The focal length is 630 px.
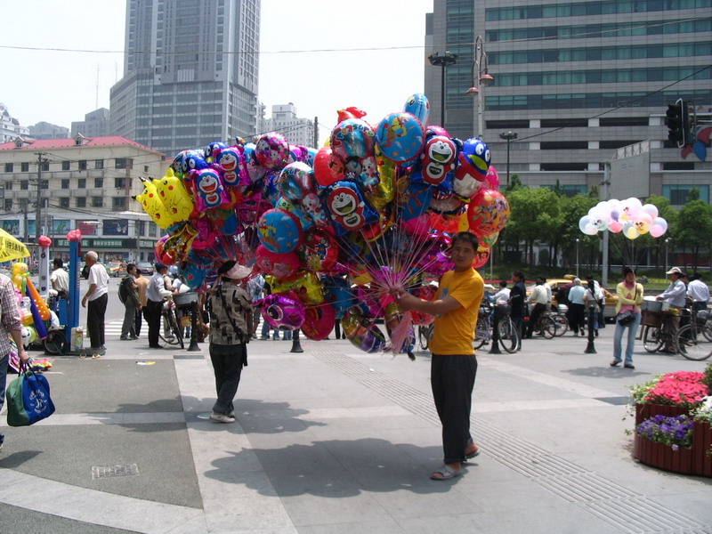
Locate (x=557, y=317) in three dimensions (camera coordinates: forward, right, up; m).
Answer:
(17.41, 5.57, -1.39)

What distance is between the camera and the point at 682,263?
6619 cm

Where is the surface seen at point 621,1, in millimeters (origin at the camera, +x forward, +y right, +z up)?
(69938, 29488, 29488)

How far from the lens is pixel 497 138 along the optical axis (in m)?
72.1

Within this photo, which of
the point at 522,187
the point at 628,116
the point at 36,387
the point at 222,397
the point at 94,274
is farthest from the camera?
the point at 628,116

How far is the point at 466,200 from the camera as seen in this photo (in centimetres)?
560

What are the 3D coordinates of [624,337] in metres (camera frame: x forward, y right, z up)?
(17.16, 7.31, -1.93)

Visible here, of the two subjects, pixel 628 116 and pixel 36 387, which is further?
pixel 628 116

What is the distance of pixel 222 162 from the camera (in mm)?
7086

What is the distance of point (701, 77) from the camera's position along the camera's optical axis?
6762 cm

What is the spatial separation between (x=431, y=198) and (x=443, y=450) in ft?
7.58

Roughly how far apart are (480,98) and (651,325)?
952 cm

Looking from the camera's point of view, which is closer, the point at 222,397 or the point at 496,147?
the point at 222,397

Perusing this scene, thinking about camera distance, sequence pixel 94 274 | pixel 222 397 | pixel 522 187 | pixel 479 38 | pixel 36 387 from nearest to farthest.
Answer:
pixel 36 387 < pixel 222 397 < pixel 94 274 < pixel 479 38 < pixel 522 187

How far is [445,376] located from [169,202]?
3.79 metres

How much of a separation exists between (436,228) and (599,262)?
6243 centimetres

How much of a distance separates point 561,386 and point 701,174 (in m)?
65.7

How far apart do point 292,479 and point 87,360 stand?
7157mm

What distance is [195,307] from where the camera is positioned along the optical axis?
40.8 feet

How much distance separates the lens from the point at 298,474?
5.41 meters

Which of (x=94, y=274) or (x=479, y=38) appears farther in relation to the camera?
(x=479, y=38)

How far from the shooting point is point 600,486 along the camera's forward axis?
5289 mm

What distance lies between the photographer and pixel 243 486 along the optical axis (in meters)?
5.07
